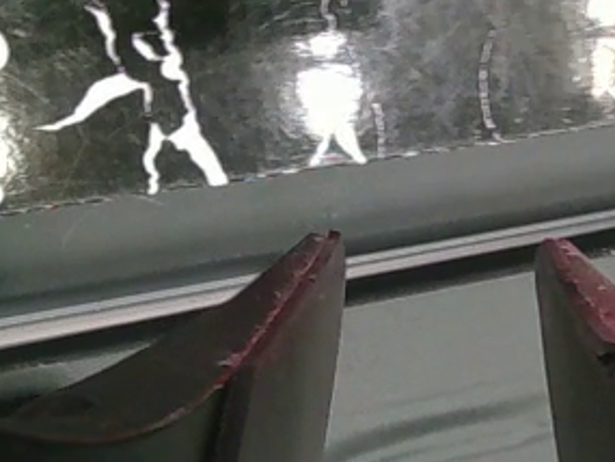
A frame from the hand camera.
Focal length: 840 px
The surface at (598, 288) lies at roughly 112 mm from the camera.
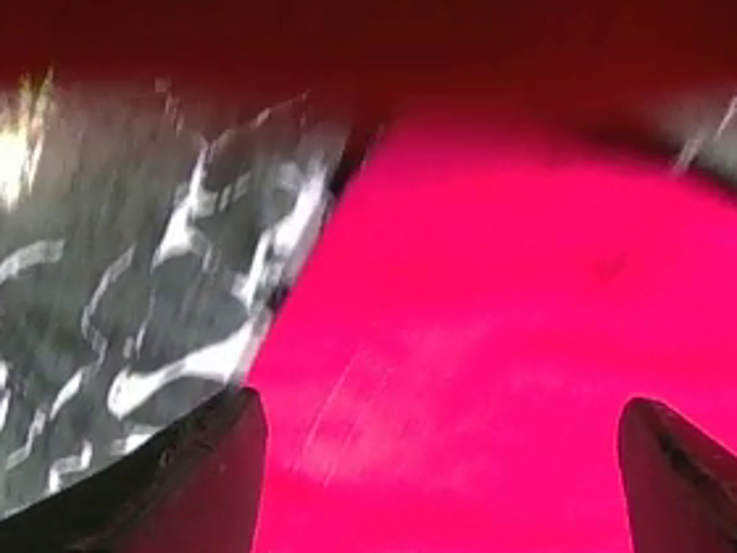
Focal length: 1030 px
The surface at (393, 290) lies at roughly 169 mm from the camera.
